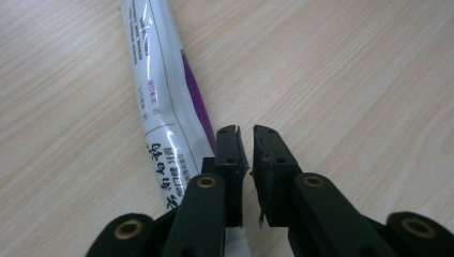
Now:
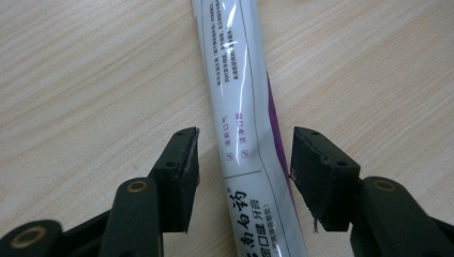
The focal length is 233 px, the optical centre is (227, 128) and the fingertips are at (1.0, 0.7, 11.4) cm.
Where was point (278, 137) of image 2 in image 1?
[198, 101]
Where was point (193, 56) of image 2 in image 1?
[124, 56]
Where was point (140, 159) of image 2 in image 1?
[81, 147]
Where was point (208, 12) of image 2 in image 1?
[128, 13]
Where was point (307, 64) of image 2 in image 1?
[226, 45]
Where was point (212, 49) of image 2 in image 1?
[131, 39]
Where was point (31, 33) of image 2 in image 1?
out of view
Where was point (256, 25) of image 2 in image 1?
[165, 14]
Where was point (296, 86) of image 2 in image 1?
[219, 63]
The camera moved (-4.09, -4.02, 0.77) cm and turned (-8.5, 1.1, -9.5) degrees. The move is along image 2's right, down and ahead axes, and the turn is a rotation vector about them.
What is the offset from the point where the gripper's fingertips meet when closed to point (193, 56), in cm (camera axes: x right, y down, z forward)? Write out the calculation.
Match in image 1: (124, 56)
Lens distortion: small
With the camera's turn undone = (124, 56) rotated by (8.5, -1.1, 9.5) degrees = (129, -3)
Disparity in x = 129 − 193 = -64 px
Pixels from centre = 129 − 227 = -98 px
Depth = (focal length × move right − pixels from centre × move ahead) / disparity = (233 × (-4.09) − (-98) × 0.77) / (-64) = (-952.97 − (-75.46)) / (-64) = -877.51 / (-64) = 13.7 cm
Right of the camera = (x − centre x) × depth / focal length = (193 − 227) × 13.7 / 233 = -2.0 cm
Down from the camera = (y − centre y) × depth / focal length = (56 − 128) × 13.7 / 233 = -4.2 cm
From the fingertips = (right, down, depth) − fingertips = (-2.0, -4.2, 13.7) − (1.0, 0.7, 11.4) = (-3.0, -4.9, 2.3) cm
Would closing now pinch that exact spot? no
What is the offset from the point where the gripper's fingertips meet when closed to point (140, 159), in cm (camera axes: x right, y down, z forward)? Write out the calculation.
Match in image 1: (81, 147)
Lens distortion: small
With the camera's turn undone = (81, 147) rotated by (8.5, -1.1, 9.5) degrees = (75, 87)
Disparity in y = 87 − 159 = -72 px
Pixels from centre = 87 − 128 = -41 px
Depth = (focal length × move down − pixels from centre × move ahead) / disparity = (233 × (-4.02) − (-41) × 0.77) / (-72) = (-936.66 − (-31.57)) / (-72) = -905.09 / (-72) = 12.6 cm
Right of the camera = (x − centre x) × depth / focal length = (140 − 227) × 12.6 / 233 = -4.7 cm
Down from the camera = (y − centre y) × depth / focal length = (159 − 128) × 12.6 / 233 = 1.7 cm
From the fingertips = (right, down, depth) − fingertips = (-4.7, 1.7, 12.6) − (1.0, 0.7, 11.4) = (-5.7, 1.0, 1.2) cm
Would closing now pinch that exact spot? no
